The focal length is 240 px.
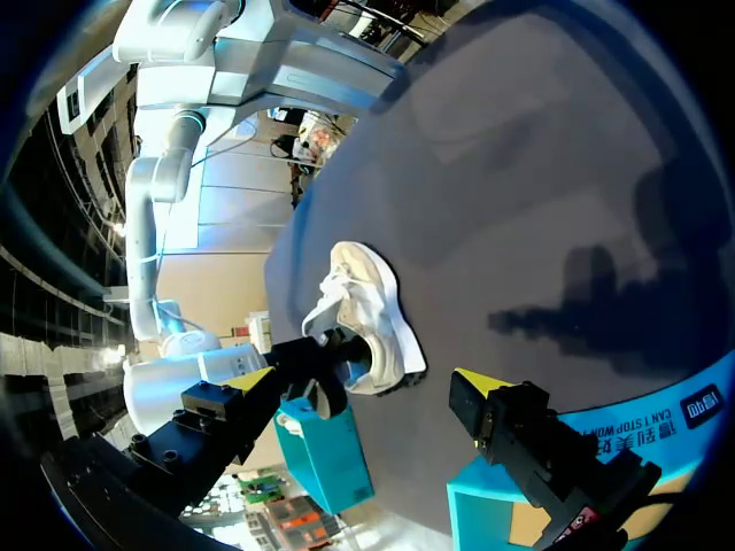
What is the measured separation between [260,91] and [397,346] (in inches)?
32.41

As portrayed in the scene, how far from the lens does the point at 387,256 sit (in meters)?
0.431

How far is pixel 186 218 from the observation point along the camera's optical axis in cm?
160.5

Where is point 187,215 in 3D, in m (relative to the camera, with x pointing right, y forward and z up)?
(-1.507, 1.603, 0.561)

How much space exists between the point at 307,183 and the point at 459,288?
2731mm

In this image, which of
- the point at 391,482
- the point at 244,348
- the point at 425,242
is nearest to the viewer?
the point at 244,348

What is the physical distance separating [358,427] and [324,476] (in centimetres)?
16.1

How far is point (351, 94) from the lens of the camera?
64.4 cm

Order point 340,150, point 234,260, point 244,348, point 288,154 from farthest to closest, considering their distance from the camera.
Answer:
point 288,154
point 234,260
point 340,150
point 244,348

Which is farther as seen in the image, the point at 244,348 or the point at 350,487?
the point at 350,487

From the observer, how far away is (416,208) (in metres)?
0.372

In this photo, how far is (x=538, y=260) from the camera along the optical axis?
22.4 centimetres

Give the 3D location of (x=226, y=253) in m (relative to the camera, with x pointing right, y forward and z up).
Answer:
(-1.362, 2.104, 0.277)

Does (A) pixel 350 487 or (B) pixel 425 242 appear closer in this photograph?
(B) pixel 425 242

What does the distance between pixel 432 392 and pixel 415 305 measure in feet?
0.474

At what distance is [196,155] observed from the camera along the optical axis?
1.479 metres

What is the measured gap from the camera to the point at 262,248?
234.9 cm

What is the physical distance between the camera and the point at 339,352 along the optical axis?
0.338 meters

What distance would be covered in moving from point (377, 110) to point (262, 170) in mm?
2639

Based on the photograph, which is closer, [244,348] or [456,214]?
[244,348]

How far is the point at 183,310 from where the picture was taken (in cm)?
179.1

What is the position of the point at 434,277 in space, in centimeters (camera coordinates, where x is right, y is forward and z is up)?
(10.2, 34.9, 0.6)

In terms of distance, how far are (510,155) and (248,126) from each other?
128.31 inches
